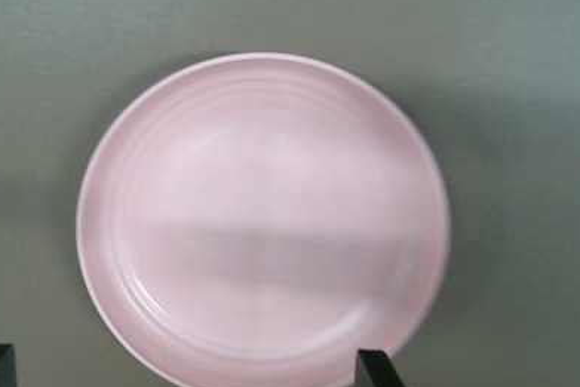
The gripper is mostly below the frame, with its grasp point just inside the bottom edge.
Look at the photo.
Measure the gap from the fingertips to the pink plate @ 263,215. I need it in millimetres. 172 millimetres
